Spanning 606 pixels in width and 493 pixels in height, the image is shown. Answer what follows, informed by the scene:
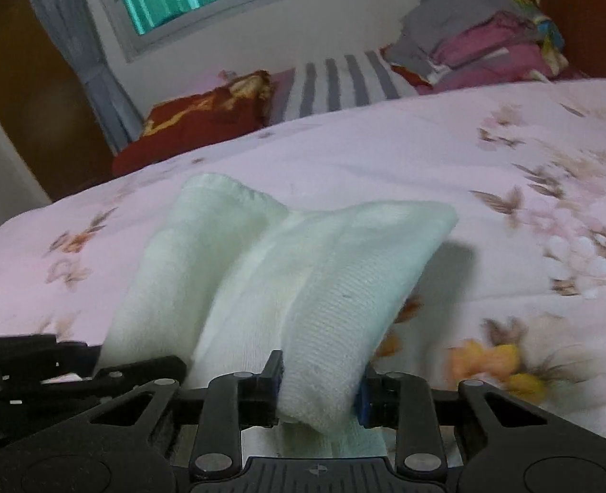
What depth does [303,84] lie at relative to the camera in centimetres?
142.7

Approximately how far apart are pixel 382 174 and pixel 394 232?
0.657 feet

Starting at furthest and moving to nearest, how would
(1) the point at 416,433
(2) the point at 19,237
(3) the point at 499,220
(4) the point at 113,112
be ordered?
(4) the point at 113,112, (2) the point at 19,237, (3) the point at 499,220, (1) the point at 416,433

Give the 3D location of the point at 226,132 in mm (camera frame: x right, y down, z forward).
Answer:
(-247, -370, 1097)

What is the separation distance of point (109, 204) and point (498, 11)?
1.324 meters

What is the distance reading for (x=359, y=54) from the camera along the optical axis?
1563 mm

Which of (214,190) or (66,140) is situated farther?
(66,140)

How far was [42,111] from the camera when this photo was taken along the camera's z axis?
1704 mm

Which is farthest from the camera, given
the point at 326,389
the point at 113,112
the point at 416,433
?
the point at 113,112

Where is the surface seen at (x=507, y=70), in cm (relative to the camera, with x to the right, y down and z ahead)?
(66.6, -59.9, 93.4)

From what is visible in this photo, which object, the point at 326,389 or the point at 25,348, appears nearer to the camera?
the point at 326,389

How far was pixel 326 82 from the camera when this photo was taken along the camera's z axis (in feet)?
4.507

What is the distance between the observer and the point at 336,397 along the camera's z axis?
10.8 centimetres

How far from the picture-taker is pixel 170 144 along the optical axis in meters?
1.148

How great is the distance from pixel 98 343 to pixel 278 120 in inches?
42.00

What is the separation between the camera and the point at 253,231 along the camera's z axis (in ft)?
0.730

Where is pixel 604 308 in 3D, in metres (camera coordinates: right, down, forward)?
(0.214, 0.039, 0.183)

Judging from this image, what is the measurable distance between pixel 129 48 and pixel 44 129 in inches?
32.26

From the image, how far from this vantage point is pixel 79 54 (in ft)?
4.663

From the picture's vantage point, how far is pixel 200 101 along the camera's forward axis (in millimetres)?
1352

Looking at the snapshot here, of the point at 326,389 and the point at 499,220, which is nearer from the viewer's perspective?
the point at 326,389

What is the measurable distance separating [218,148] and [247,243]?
34.2 centimetres

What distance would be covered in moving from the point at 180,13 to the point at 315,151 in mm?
1722
